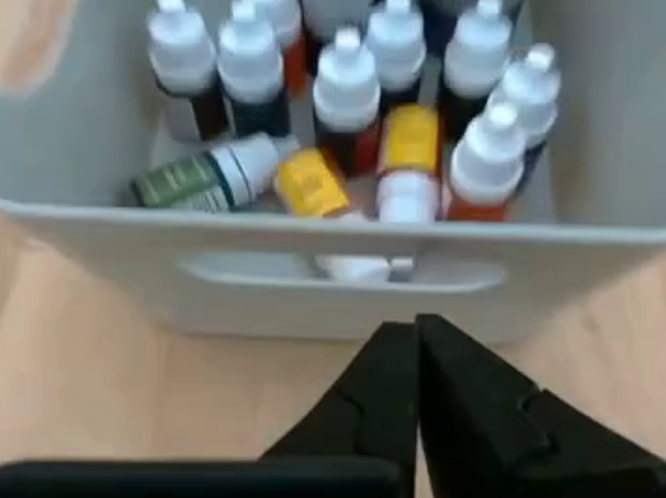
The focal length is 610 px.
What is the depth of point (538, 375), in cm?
16.0
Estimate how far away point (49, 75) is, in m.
0.139
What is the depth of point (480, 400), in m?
0.073
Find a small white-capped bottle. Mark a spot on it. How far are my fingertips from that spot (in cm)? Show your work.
Where the fingertips would meet: pixel (415, 335), depth: about 10.9 cm
Small white-capped bottle: pixel (180, 41), depth: about 16.1 cm
Forward = object depth - fingertip depth = 16.1 - 10.9 = 5.2 cm
Right of the fingertips: about -5.7 cm
Down from the fingertips: about -6.9 cm
Total distance = sqrt(forward^2 + right^2 + down^2) = sqrt(5.2^2 + (-5.7)^2 + (-6.9)^2) = 10.4 cm
